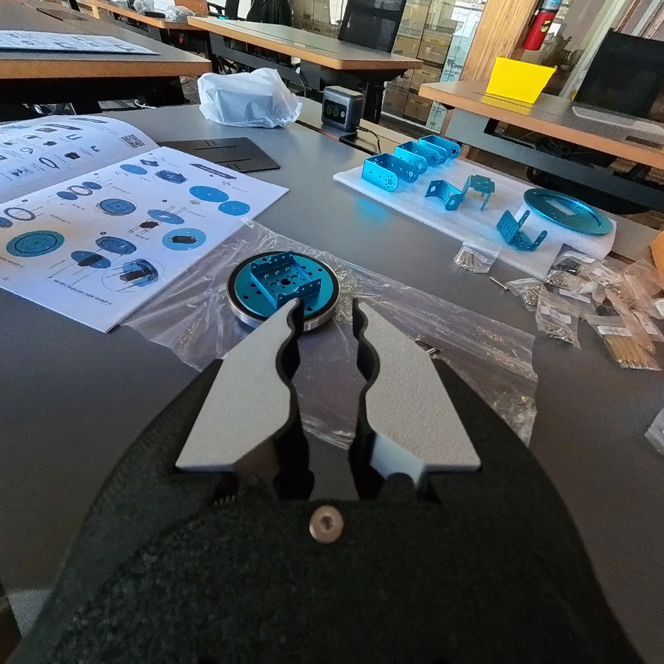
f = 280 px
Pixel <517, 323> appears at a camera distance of 262mm.
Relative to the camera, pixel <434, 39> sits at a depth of 3187mm.
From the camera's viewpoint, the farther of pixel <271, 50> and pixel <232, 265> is pixel <271, 50>.
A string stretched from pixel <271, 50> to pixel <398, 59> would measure 691mm.
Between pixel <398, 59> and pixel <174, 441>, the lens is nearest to pixel <174, 441>.
